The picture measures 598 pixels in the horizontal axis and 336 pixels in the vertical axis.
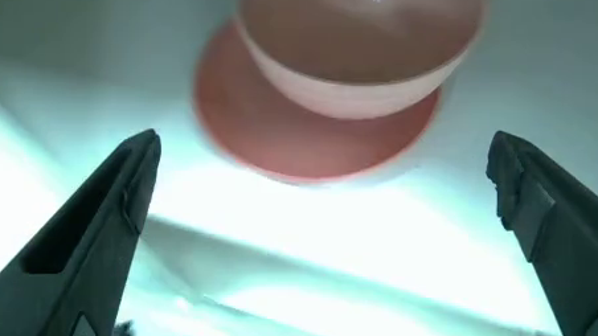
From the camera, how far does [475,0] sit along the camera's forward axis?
0.22 meters

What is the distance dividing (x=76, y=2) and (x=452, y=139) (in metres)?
0.30

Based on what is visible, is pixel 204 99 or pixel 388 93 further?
pixel 204 99

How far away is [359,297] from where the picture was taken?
0.737ft

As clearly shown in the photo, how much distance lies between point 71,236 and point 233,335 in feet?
0.54

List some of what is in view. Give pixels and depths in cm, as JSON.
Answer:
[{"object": "pink bowl", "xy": [359, 15], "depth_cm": 27.2}, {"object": "red plate", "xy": [313, 134], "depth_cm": 24.9}]

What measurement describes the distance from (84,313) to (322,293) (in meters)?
0.17

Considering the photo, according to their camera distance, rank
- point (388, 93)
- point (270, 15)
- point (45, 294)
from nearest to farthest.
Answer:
point (45, 294)
point (388, 93)
point (270, 15)

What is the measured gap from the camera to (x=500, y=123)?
256mm

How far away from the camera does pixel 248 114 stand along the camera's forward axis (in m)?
0.26

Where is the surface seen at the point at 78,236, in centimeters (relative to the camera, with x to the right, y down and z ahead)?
(-4.3, 1.4, 8.5)

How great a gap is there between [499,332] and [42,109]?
31.1 centimetres

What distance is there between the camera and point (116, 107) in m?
0.29

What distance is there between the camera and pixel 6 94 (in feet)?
1.00

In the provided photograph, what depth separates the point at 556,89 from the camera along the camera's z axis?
0.26m

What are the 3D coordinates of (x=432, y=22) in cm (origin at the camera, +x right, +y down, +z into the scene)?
(7.7, -8.5, 24.7)

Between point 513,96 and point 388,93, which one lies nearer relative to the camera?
point 388,93

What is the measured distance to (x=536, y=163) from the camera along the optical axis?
0.10 meters
